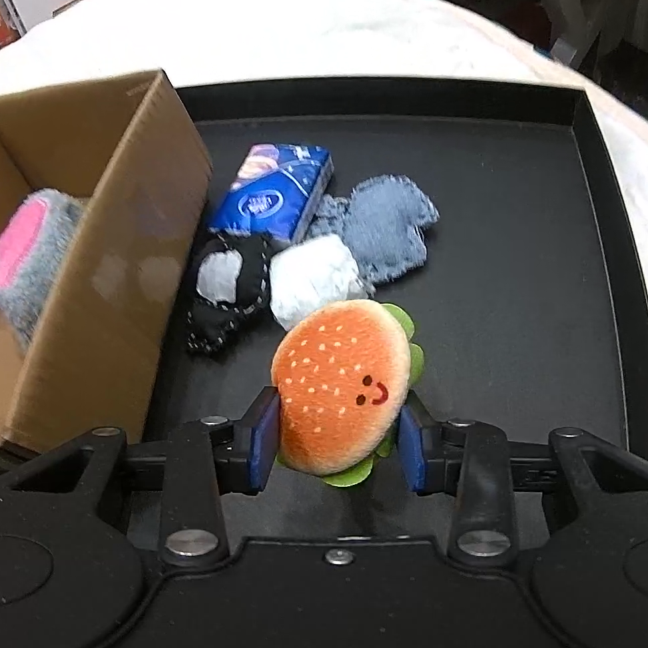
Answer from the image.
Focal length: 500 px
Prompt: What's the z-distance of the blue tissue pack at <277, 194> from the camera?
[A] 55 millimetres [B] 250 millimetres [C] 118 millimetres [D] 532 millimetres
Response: B

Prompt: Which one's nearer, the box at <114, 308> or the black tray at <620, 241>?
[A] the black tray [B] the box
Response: B

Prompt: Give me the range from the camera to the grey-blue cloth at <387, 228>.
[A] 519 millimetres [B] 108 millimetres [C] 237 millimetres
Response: C

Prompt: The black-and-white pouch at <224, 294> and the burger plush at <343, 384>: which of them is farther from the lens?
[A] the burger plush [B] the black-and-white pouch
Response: B

